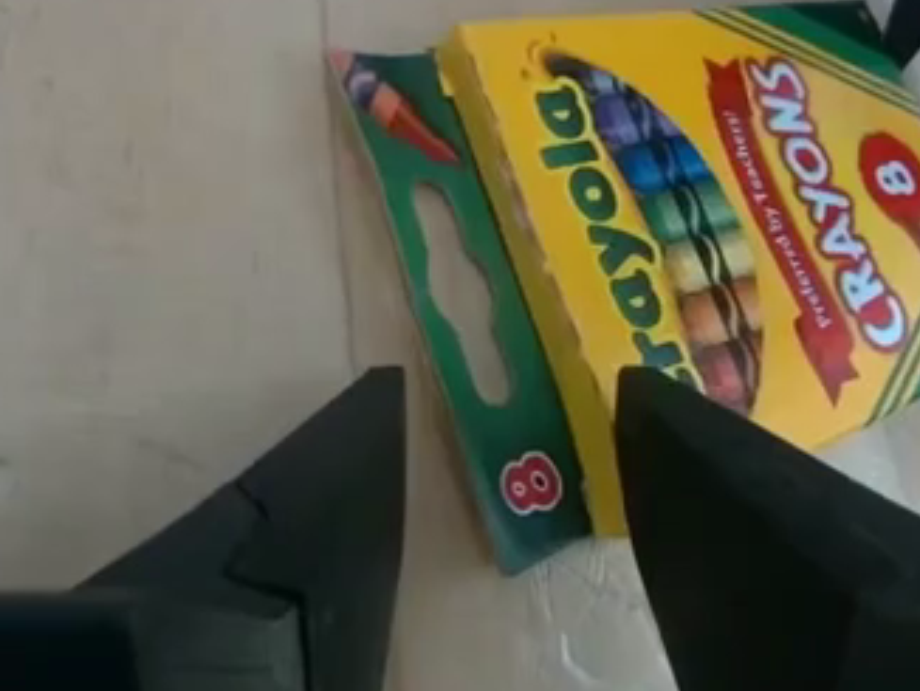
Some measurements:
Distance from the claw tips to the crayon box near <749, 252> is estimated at 4.7 cm.
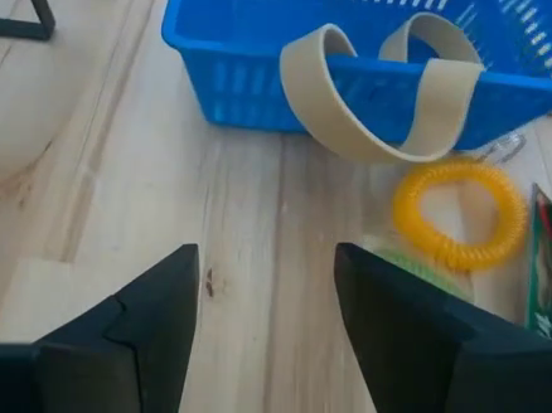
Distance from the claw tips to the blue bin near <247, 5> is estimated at 16.8 cm.
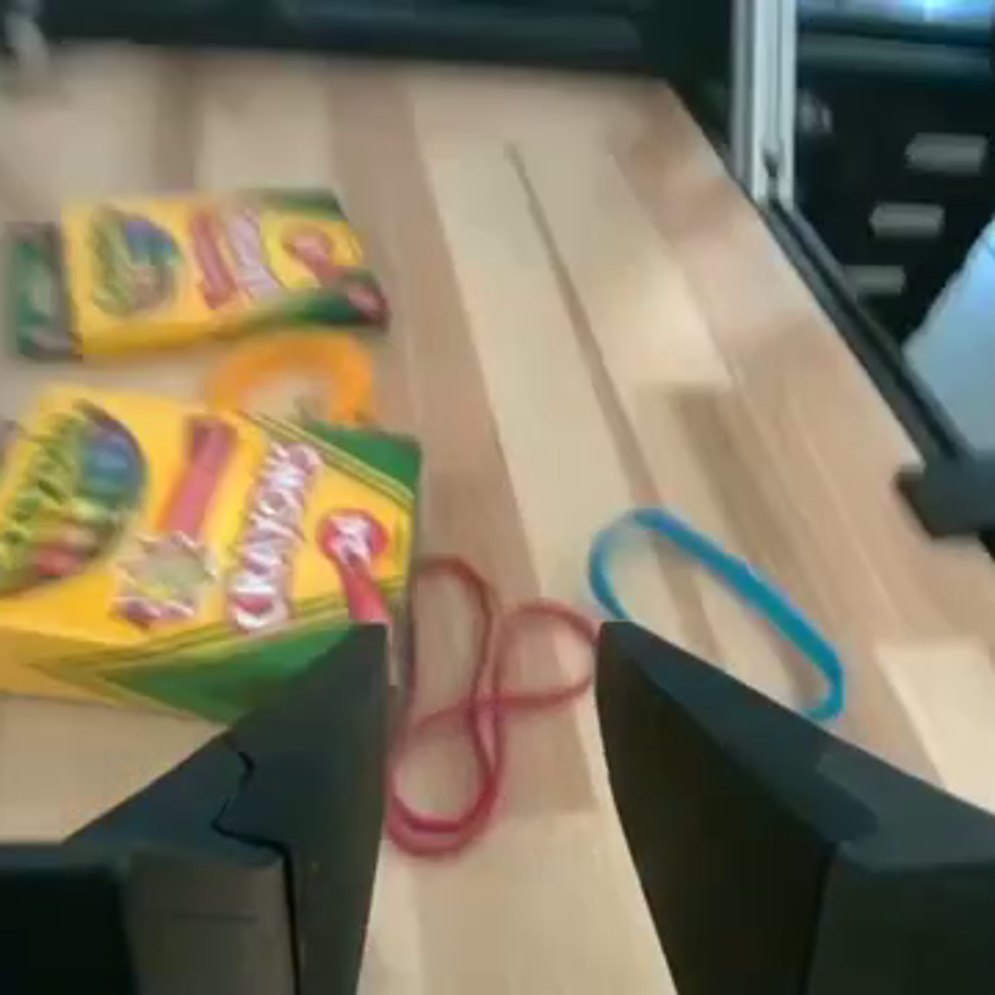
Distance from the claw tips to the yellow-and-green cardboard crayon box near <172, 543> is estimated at 10.8 cm.
